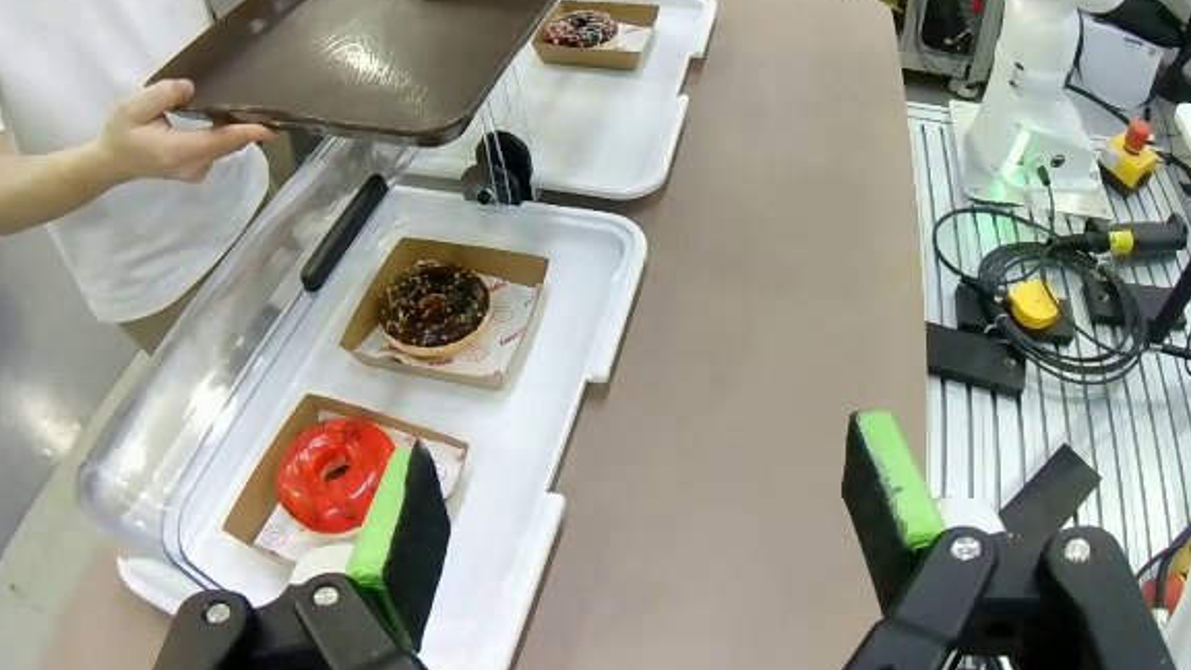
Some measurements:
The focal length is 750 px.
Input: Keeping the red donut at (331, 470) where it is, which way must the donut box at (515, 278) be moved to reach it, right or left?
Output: left
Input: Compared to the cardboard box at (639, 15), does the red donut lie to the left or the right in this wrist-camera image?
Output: left
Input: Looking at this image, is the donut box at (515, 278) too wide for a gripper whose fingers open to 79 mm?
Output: Yes
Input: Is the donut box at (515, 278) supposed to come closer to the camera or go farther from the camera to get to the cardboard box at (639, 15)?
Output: farther
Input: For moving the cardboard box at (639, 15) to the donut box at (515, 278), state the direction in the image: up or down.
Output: down
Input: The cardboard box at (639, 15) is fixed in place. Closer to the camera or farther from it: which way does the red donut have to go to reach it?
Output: farther
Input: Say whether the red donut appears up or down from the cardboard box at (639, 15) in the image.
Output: down
